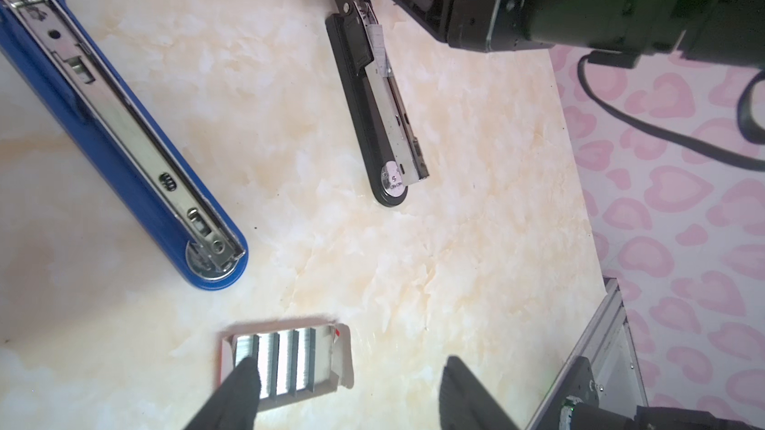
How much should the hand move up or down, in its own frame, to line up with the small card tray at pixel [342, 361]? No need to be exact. Down: 10 cm
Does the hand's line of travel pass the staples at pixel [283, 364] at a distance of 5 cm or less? No
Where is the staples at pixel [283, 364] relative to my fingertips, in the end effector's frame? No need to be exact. Left: 4 cm, then down: 9 cm, then forward: 7 cm
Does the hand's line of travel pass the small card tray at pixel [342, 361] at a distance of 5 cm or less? No
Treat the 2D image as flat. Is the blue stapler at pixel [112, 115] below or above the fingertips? Above
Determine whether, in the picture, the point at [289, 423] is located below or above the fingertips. Below
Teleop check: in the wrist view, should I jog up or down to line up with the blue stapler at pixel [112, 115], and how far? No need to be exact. Up: 6 cm
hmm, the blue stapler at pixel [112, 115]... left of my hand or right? Left
